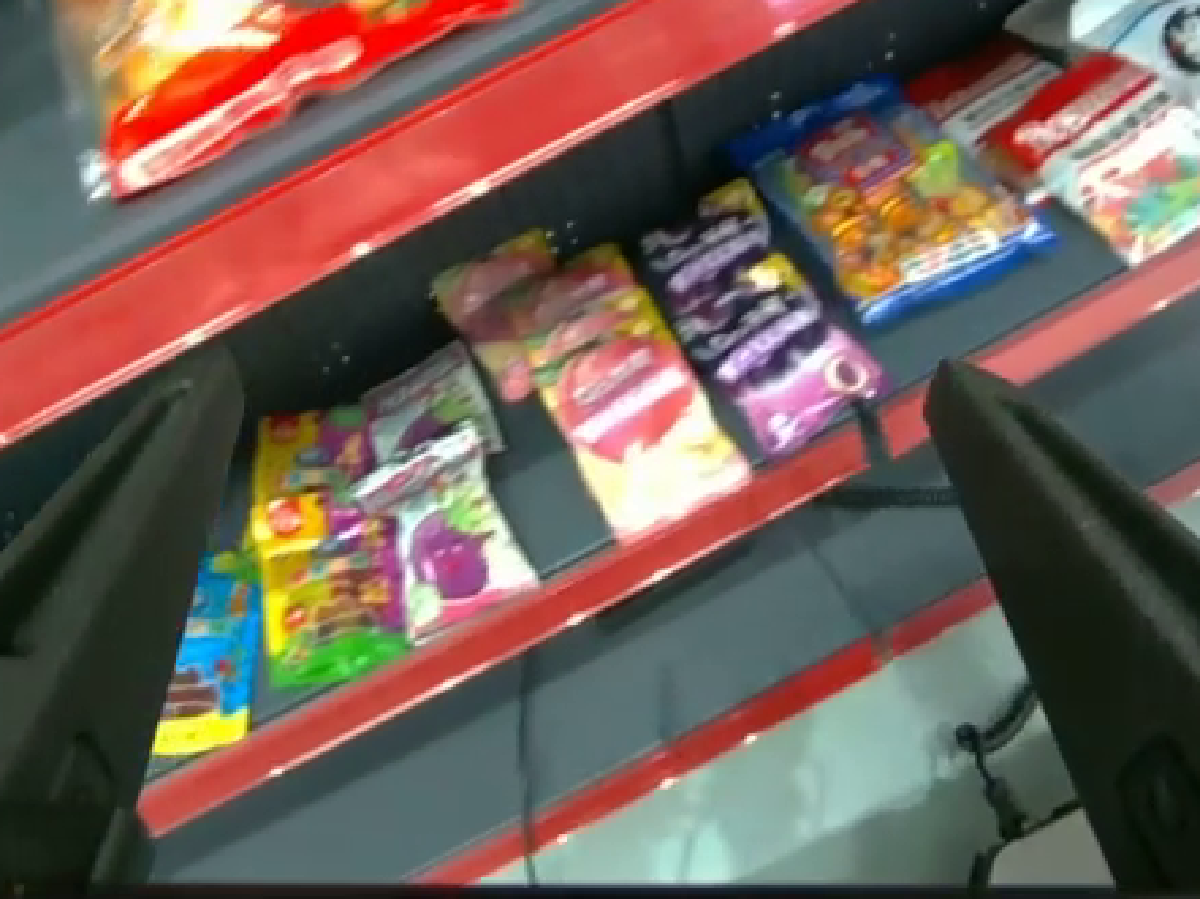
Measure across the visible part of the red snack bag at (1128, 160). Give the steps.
True size ~ 11.7 cm
Endpoints: (1083, 213), (1179, 102)
Size in the image = sqrt((1179 - 1083)**2 + (213 - 102)**2) = 147 px
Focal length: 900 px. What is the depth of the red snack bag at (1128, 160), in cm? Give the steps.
Distance = focal length * true size / size in the image = 900 * 11.7 / 147 = 71.6 cm
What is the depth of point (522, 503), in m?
0.715
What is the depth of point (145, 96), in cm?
35.0
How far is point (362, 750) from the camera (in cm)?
103.8
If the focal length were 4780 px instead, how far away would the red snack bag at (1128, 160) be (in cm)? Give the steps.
Distance = focal length * true size / size in the image = 4780 * 11.7 / 147 = 380.4 cm
